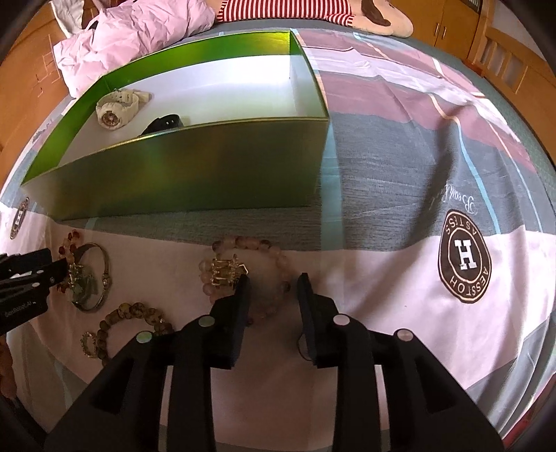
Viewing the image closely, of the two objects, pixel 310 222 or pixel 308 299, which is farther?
pixel 310 222

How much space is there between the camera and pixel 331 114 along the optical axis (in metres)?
0.20

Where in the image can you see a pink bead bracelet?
(250,271)

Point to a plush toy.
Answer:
[347, 13]

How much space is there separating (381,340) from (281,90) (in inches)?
10.26

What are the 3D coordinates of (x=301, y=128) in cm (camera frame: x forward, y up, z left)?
(8.7, 4.3, -1.2)

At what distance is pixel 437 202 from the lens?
0.444 feet

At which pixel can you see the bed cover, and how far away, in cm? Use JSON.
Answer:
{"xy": [417, 173], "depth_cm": 16.3}

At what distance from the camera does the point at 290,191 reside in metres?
0.13

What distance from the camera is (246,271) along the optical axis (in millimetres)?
128

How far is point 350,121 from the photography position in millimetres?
192

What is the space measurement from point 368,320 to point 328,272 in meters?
0.04

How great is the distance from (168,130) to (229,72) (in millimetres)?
204

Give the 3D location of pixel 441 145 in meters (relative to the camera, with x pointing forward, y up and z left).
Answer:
(0.174, 0.092, -0.189)

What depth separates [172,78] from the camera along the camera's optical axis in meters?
0.21

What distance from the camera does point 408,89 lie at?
242 mm

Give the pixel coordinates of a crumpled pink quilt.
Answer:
(138, 38)

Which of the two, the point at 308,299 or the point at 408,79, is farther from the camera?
the point at 408,79

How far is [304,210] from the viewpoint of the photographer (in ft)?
0.48

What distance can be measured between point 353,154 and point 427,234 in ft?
0.30

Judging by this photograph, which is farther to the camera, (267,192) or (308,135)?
(267,192)
